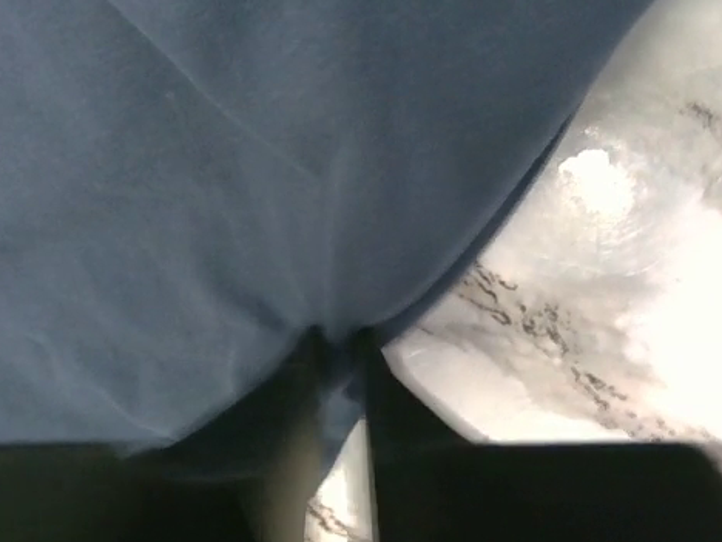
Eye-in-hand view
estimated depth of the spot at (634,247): 129 mm
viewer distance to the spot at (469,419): 160 mm
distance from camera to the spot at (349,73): 119 mm
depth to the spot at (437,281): 139 mm
